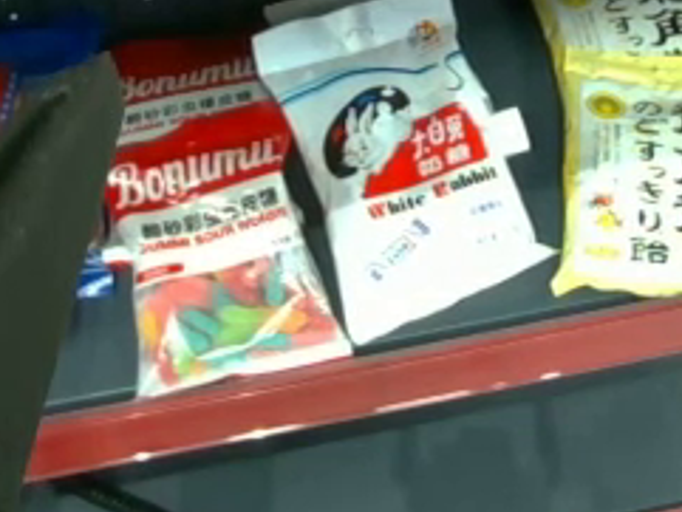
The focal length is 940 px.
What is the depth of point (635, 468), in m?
0.911
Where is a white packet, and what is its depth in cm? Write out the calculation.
Position in the image: (369, 77)
Opposite edges: (340, 12), (453, 302)
Size in the image = √((453 − 340)² + (302 − 12)²) = 311 px
True size ≈ 20.7 cm
Depth = focal length × true size / size in the image = 940 × 20.7 / 311 = 62.6 cm
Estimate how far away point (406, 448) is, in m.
0.917
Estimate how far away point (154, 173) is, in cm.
58.9
